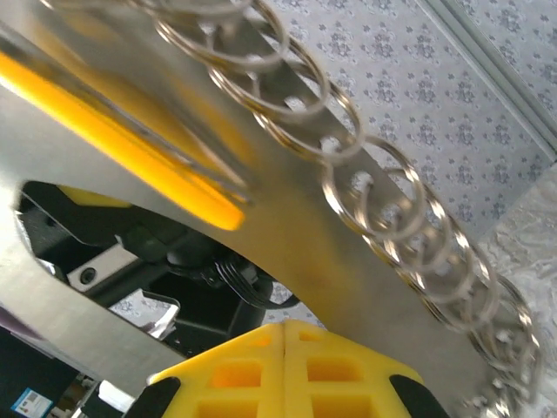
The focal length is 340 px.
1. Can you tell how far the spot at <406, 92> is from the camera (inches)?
27 in.
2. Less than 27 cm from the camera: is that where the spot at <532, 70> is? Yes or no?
No.
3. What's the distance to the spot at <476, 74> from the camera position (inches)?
27 in.
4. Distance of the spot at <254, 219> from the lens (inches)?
3 in.
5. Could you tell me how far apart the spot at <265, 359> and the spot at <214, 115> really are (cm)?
5 cm.
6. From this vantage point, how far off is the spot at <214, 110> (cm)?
7 cm.
